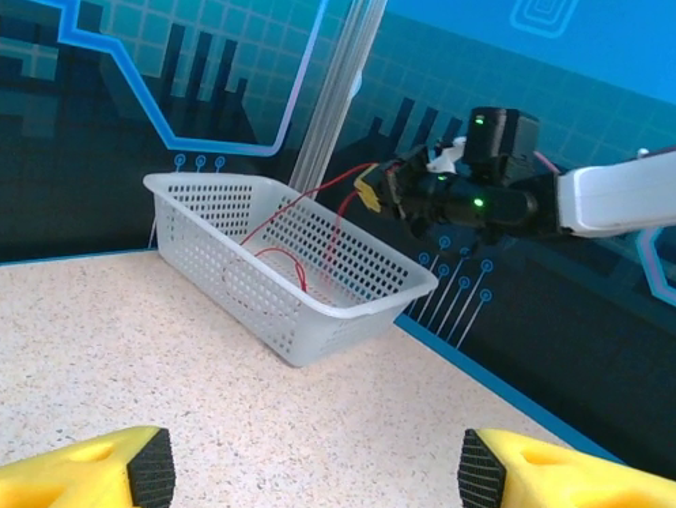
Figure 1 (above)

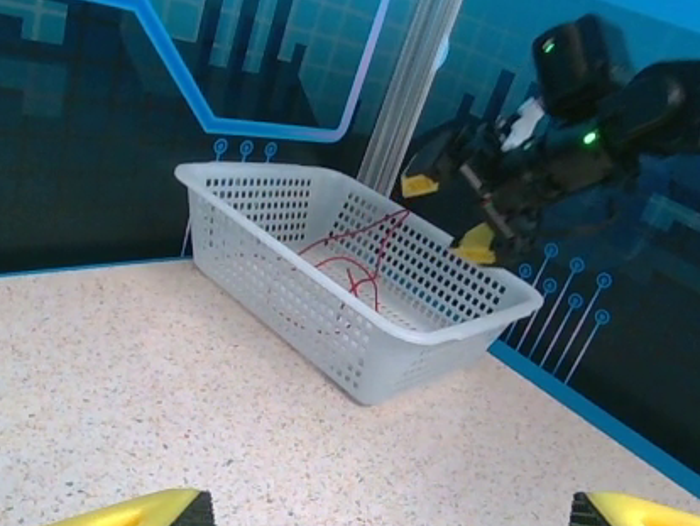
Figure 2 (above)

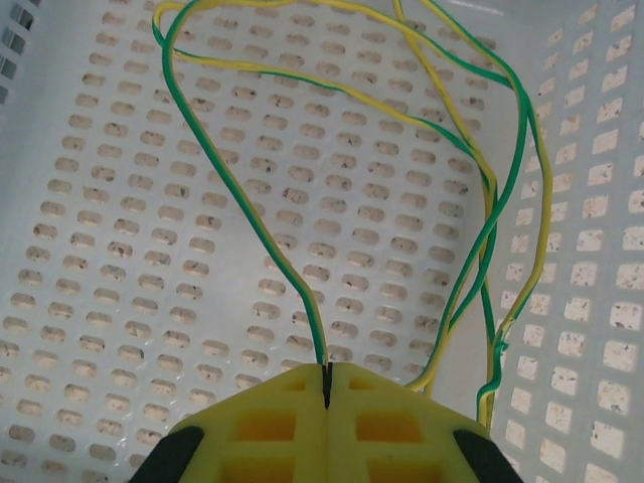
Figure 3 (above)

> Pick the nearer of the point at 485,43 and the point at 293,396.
point at 293,396
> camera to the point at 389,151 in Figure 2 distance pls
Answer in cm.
90.6
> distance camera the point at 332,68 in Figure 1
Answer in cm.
86.0
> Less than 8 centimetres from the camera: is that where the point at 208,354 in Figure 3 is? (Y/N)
N
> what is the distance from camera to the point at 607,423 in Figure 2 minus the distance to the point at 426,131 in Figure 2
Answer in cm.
-15.9
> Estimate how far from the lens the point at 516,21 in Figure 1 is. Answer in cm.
72.1
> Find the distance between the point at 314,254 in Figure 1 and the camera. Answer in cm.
81.2
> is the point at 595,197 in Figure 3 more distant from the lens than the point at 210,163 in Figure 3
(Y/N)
N
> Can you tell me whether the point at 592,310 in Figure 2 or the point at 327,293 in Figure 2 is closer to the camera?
point at 327,293 in Figure 2
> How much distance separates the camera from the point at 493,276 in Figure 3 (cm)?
15.6
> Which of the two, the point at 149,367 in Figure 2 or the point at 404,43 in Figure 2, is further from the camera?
point at 404,43 in Figure 2
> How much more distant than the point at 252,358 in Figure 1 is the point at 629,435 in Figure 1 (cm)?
10.3
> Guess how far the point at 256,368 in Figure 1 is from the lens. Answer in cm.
56.9
